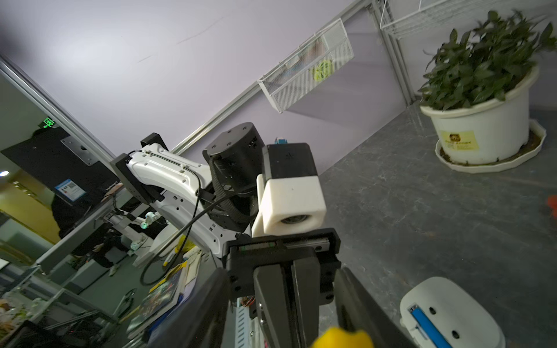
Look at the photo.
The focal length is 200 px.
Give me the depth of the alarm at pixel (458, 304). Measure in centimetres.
27.5 centimetres, roughly.

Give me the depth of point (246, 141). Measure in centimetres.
19.5 centimetres, roughly.

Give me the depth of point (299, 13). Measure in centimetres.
61.5 centimetres, roughly.

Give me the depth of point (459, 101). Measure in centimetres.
35.7 centimetres, roughly.

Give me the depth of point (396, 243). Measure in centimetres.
39.9 centimetres, roughly.

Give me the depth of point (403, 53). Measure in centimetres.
70.4 centimetres, roughly.

